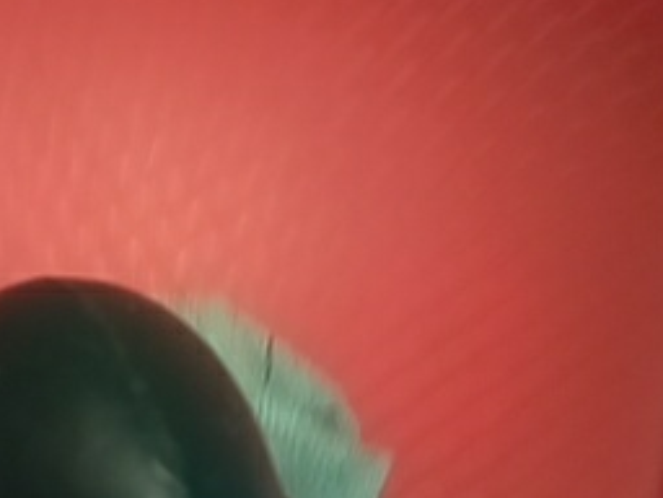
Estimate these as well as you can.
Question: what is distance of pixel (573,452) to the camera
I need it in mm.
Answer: 232

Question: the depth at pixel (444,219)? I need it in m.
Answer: 0.22

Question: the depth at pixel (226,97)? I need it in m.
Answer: 0.20

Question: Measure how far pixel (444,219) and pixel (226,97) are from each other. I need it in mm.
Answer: 61

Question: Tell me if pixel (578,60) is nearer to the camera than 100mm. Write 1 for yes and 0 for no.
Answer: 0

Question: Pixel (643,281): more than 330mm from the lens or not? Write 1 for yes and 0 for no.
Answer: 0

